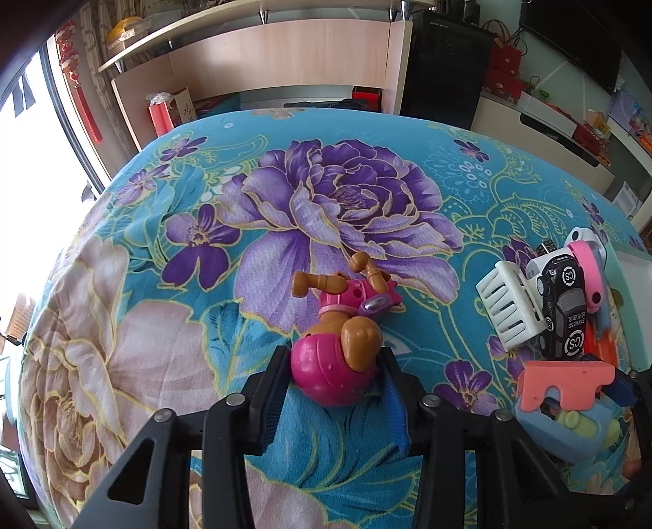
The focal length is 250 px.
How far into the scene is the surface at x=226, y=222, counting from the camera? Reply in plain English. Around 0.176 meters.
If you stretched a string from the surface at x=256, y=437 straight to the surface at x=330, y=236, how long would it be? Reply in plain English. 0.136 meters
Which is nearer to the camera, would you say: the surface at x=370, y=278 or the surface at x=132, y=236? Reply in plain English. That's the surface at x=370, y=278.
